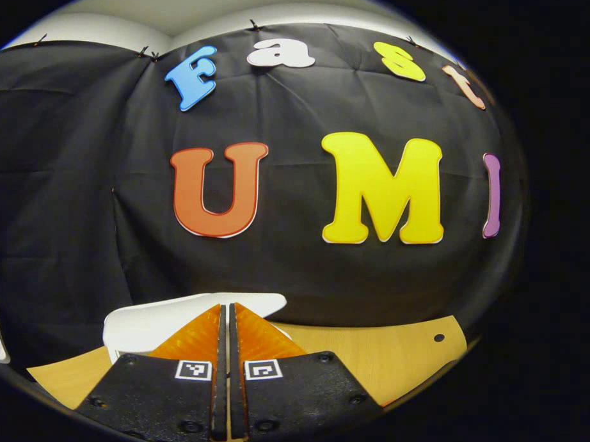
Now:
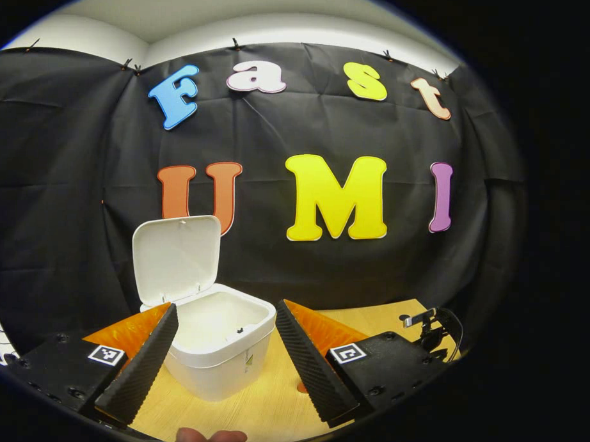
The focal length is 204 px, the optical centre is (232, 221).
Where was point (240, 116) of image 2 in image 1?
[264, 92]
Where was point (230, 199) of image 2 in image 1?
[253, 187]
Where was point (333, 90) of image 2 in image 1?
[368, 66]
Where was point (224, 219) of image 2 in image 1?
[244, 212]
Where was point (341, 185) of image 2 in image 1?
[392, 172]
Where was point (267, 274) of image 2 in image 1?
[294, 284]
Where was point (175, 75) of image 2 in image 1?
[192, 56]
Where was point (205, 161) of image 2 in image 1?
[224, 142]
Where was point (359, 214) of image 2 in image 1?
[413, 211]
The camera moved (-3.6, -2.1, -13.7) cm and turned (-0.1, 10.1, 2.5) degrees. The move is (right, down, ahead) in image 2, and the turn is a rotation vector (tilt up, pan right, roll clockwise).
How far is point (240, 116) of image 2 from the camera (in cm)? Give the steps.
Same point in image 1: (264, 92)
Lens distortion: too large to triangulate
Estimated depth ≈ 63.5 cm
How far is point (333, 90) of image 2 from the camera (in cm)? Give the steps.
Same point in image 1: (368, 66)
Lens distortion: too large to triangulate
Estimated depth ≈ 53.3 cm
